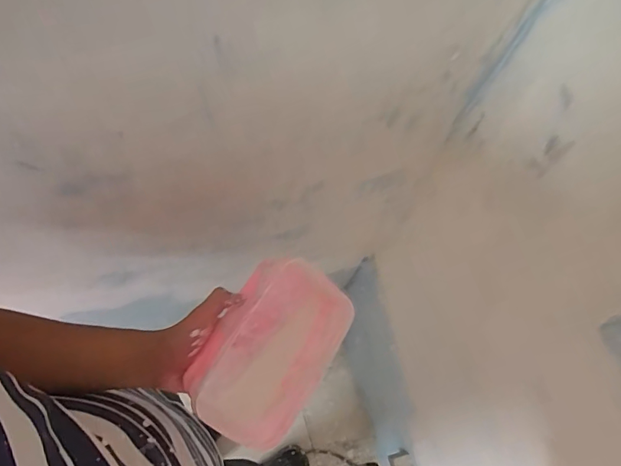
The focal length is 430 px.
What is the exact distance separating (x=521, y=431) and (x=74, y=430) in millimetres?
571

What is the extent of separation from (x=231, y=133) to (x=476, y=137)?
287 millimetres

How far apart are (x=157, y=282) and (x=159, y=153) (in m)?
0.36

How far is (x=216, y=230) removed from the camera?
2.049ft

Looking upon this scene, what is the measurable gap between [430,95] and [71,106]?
348 millimetres

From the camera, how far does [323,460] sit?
4.428 ft

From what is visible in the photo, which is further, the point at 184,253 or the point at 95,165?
the point at 184,253

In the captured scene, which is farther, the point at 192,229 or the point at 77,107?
the point at 192,229

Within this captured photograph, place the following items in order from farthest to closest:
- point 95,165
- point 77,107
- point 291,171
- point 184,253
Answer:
point 184,253 > point 291,171 > point 95,165 > point 77,107

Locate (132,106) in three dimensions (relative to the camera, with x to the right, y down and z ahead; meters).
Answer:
(-0.148, -0.105, 0.355)

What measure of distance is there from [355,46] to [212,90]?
0.13 meters

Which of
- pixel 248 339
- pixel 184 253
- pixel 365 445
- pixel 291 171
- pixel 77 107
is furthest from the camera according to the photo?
pixel 365 445

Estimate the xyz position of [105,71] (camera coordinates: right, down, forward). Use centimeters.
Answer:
(-15.0, -11.7, 31.0)

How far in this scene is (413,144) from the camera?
56.0 centimetres

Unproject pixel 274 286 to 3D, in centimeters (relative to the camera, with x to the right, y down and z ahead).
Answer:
(-4.1, 6.0, 48.4)

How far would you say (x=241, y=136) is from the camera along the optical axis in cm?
44.5

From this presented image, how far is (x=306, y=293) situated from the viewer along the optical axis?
19.40 inches

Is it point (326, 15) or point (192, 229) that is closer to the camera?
point (326, 15)

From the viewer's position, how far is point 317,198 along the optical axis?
63.6 cm

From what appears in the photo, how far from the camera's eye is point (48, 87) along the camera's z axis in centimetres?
30.4

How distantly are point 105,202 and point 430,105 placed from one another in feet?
1.24

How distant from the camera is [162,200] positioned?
509mm

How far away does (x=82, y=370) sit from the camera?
41.9 cm
